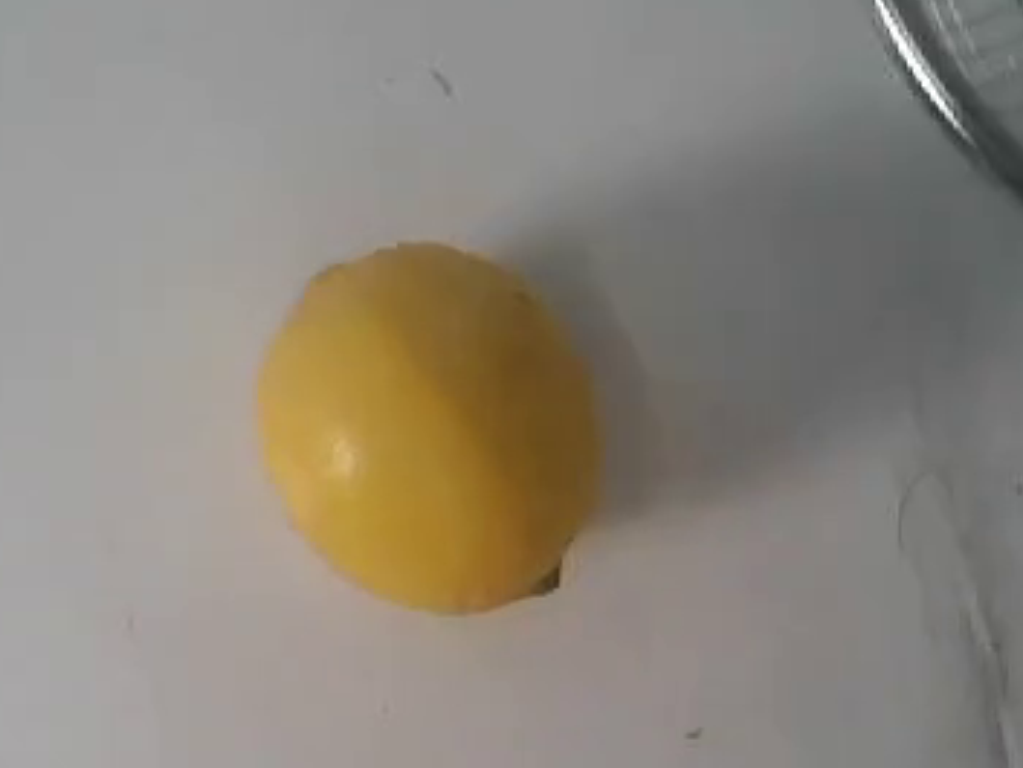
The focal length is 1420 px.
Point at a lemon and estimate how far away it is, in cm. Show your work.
Pixel: (430, 433)
Edge pixels: (373, 257), (489, 606)
Apparent size = √((489 - 373)² + (606 - 257)²) = 368 px
Actual size ≈ 6.1 cm
Distance from the camera = focal length × actual size / apparent size = 1420 × 6.1 / 368 = 23.5 cm
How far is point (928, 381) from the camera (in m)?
0.281
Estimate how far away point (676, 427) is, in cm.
28.1
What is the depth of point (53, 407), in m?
0.282
